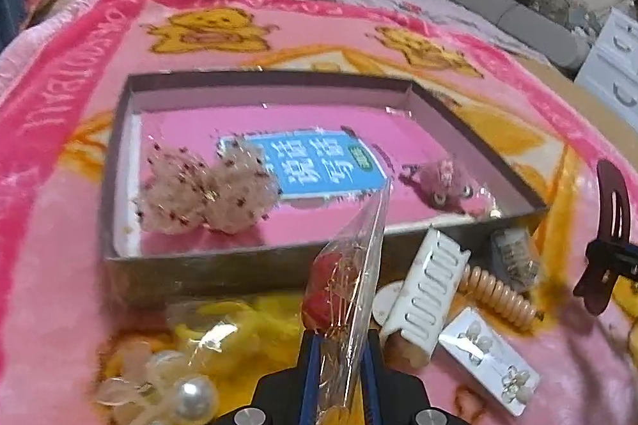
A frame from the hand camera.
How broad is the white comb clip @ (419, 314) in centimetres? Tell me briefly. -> The physical width of the white comb clip @ (419, 314) comes out to 2.7cm.
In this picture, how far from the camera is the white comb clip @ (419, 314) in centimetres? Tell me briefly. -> Measured from the camera, the white comb clip @ (419, 314) is 18.4cm away.
